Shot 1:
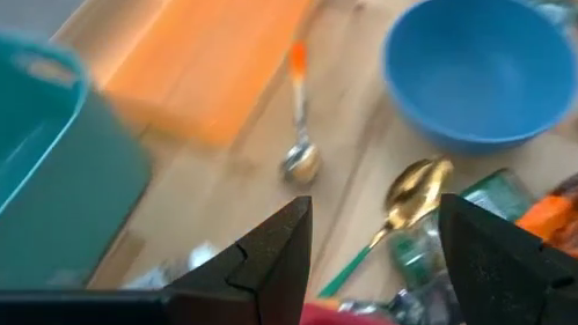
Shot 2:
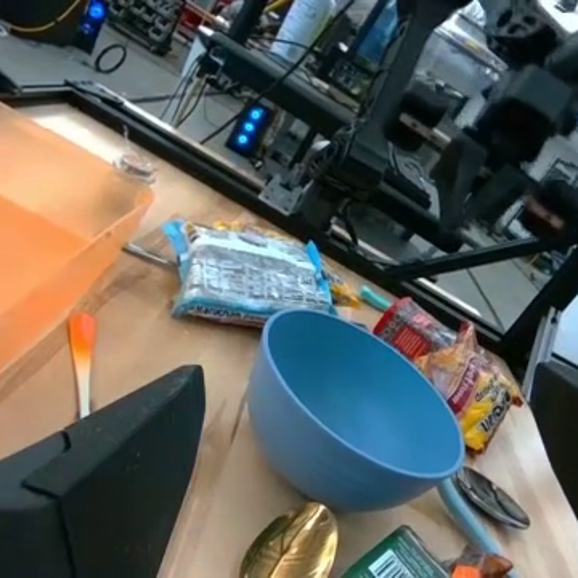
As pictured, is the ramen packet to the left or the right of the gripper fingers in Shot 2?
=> right
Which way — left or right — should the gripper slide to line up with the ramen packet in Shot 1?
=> right
